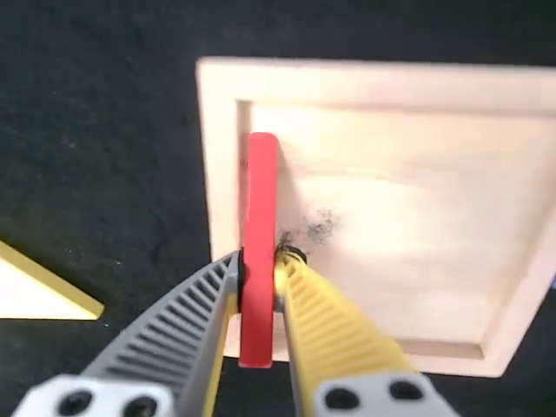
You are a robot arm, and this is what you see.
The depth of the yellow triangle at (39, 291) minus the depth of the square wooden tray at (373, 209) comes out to 3 centimetres.
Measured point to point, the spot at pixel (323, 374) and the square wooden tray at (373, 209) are 8 centimetres apart.
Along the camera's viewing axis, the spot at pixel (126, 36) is 13 centimetres out.
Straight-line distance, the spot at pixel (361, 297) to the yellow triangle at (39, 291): 14 centimetres.
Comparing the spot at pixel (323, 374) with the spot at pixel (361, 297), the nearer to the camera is the spot at pixel (323, 374).
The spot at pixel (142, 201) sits 16 centimetres from the camera.
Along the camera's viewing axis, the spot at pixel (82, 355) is 20 centimetres out.
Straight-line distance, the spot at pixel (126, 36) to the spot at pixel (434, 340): 18 centimetres.
